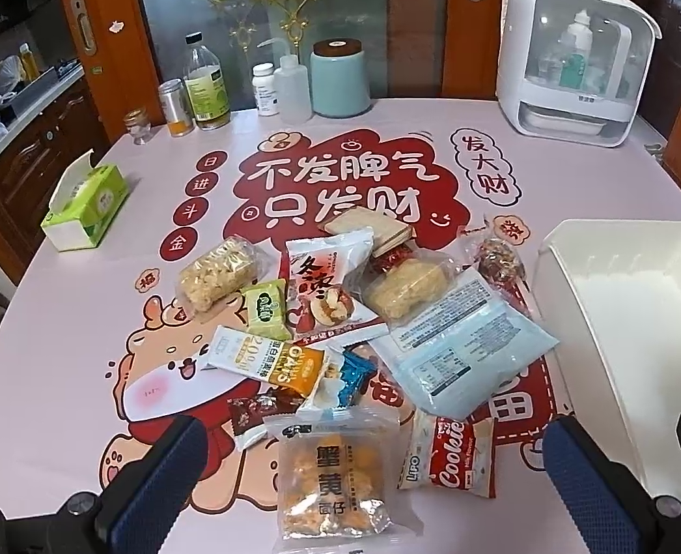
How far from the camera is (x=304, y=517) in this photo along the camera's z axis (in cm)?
24.9

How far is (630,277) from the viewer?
0.406m

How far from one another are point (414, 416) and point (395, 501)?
0.074 metres

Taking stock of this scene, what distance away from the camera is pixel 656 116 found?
216.3 centimetres

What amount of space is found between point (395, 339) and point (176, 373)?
0.737 feet

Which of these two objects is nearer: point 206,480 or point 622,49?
point 206,480

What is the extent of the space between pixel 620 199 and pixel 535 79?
24.2 centimetres

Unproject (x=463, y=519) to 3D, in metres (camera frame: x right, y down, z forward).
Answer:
(0.097, 0.194, 0.267)

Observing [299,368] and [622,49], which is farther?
[622,49]

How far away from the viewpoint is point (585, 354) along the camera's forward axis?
287mm

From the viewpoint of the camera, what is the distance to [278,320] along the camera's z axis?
0.393m

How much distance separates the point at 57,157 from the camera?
1350 mm

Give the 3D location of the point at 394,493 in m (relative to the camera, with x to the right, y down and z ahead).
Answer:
(0.042, 0.176, 0.290)

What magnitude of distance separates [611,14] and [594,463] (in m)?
0.734

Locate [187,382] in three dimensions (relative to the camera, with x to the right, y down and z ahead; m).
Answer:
(-0.155, 0.103, 0.372)

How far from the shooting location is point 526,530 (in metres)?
0.252

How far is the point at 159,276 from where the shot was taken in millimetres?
474

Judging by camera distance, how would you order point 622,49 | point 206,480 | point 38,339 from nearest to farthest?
point 206,480 → point 38,339 → point 622,49

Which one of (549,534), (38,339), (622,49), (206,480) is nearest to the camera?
(549,534)

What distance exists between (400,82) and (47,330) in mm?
790

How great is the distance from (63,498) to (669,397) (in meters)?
0.641

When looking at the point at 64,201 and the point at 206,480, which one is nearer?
the point at 206,480

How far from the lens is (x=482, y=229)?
48.2 cm
